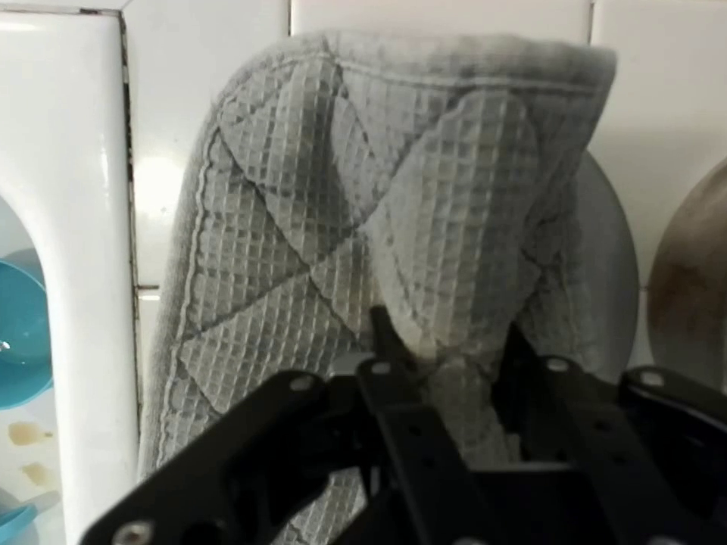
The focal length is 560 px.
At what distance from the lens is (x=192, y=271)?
167 millimetres

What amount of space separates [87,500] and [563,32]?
252 mm

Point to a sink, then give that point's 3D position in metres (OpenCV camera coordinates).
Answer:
(88, 228), at (-0.099, -0.016, 0.195)

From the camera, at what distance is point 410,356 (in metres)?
0.14

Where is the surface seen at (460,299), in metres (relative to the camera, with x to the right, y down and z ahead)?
(0.023, 0.006, 0.135)

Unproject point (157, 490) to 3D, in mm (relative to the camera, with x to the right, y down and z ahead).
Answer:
(-33, 35, 88)

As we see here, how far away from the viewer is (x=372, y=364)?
0.13 m

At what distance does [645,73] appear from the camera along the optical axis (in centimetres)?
21.3

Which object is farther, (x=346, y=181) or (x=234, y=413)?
(x=346, y=181)

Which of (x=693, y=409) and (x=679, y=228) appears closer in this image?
(x=693, y=409)

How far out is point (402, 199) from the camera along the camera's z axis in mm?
134

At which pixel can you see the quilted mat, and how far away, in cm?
[269, 228], 16.4 cm

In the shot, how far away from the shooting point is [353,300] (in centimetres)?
17.3

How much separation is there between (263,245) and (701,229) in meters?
0.15

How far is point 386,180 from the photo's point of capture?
137 mm

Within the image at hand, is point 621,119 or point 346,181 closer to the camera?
point 346,181

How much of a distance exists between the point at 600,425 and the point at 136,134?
6.74 inches

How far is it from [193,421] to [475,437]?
0.09m

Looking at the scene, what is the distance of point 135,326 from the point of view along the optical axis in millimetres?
204
